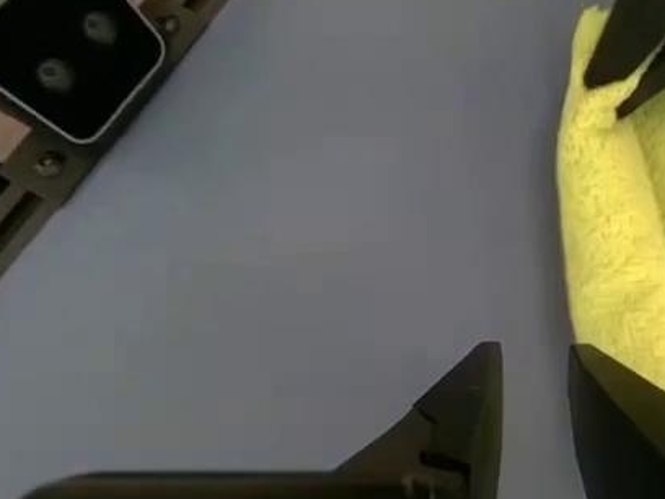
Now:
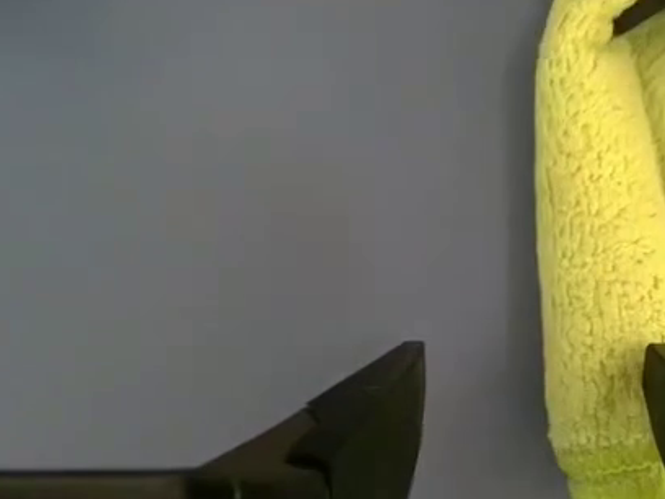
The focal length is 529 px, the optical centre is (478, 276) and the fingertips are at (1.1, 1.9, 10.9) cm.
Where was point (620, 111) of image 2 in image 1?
[625, 181]
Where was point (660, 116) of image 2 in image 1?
[661, 178]
